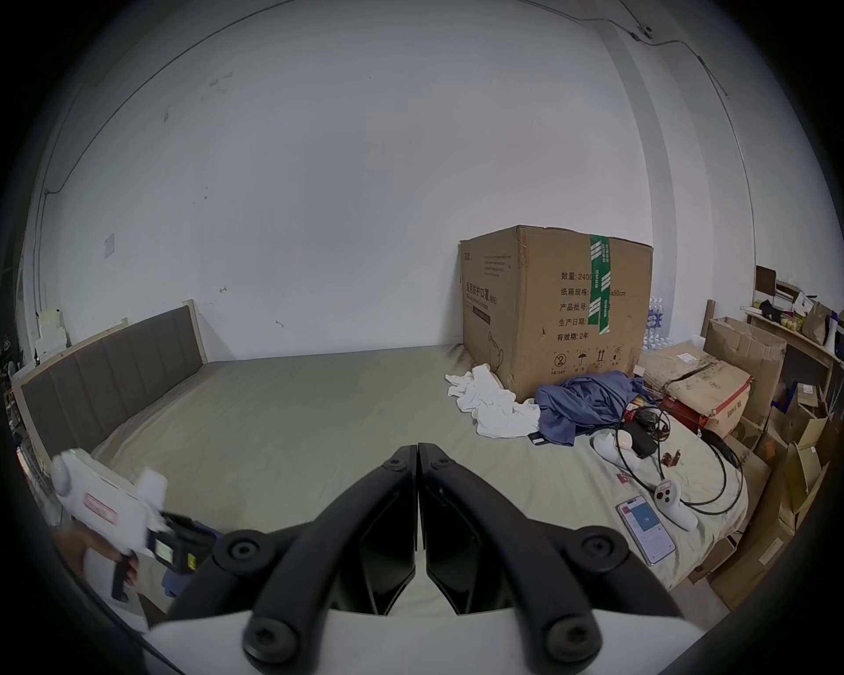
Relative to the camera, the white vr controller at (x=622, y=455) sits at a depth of 39.2 cm.
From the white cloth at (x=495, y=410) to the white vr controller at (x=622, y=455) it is 33.7 cm.
